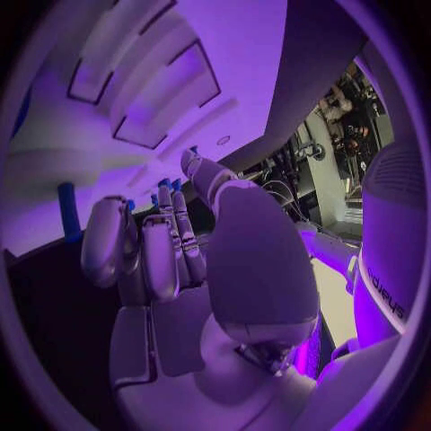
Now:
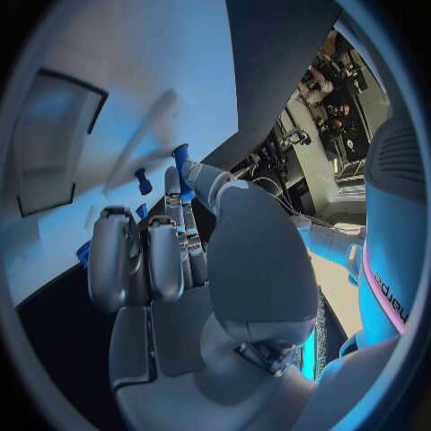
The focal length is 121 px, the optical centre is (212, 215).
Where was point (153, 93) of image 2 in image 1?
[226, 96]
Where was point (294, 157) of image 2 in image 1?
[306, 169]
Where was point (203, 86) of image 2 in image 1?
[252, 99]
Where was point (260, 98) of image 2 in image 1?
[286, 112]
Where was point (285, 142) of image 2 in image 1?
[299, 153]
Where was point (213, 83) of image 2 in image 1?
[258, 98]
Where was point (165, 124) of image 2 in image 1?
[223, 117]
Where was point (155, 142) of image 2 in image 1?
[212, 128]
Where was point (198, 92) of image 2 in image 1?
[249, 102]
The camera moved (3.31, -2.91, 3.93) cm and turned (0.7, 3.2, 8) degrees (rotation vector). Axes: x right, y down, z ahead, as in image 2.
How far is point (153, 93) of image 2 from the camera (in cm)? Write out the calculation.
In image 1: (226, 96)
Lens distortion: too large to triangulate
Estimated depth ≈ 5.8 cm
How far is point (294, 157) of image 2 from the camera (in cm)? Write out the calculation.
In image 1: (306, 169)
Lens distortion: too large to triangulate
Estimated depth ≈ 134.0 cm
